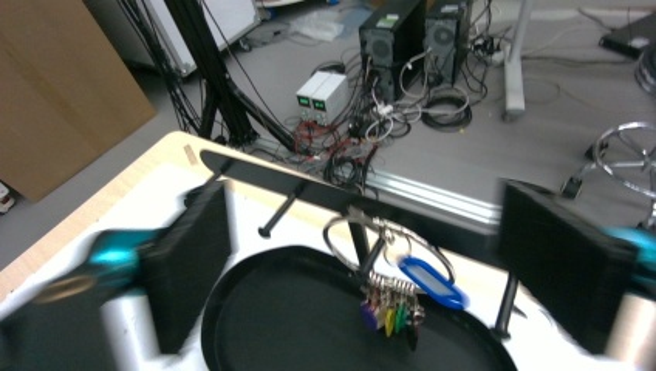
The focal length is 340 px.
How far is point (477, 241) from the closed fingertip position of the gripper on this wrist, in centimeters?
9.0

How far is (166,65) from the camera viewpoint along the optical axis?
113.2 centimetres

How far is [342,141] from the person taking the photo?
4.833ft

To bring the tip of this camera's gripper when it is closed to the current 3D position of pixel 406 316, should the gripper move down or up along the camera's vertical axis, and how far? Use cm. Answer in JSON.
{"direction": "down", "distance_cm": 10.3}

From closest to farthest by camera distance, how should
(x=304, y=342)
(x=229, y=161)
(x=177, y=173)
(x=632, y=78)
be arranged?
(x=229, y=161) → (x=304, y=342) → (x=177, y=173) → (x=632, y=78)

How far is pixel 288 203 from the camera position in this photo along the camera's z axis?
0.710 feet

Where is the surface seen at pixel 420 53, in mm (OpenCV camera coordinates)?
(439, -629, 1578)

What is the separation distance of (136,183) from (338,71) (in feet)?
4.913

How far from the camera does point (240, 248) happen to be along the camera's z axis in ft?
1.380

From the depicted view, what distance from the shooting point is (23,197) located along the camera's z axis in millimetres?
1643

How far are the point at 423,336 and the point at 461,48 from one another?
5.042 ft

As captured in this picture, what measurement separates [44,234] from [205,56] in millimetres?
1057

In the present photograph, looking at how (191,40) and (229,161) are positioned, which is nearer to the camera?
(229,161)

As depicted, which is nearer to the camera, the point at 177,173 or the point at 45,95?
the point at 177,173

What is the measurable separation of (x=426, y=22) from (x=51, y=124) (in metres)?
1.738

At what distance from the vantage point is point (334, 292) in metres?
0.356

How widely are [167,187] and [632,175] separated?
136.3 cm

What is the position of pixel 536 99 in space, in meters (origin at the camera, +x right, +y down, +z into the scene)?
(0.909, -0.378, 1.449)

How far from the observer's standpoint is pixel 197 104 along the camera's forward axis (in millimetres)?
1957

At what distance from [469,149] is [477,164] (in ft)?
0.283

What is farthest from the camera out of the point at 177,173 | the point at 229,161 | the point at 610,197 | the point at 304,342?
the point at 610,197

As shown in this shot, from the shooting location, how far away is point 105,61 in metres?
1.644

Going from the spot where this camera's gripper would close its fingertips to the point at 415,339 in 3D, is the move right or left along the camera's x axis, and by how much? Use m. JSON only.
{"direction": "right", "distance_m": 0.071}

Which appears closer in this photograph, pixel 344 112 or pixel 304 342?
pixel 304 342

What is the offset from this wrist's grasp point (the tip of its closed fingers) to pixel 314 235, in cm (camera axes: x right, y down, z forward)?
(-2.4, 5.2, 30.1)

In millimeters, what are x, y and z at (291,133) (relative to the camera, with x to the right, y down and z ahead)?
(-159, -239, 1521)

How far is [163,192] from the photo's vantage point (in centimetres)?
51.9
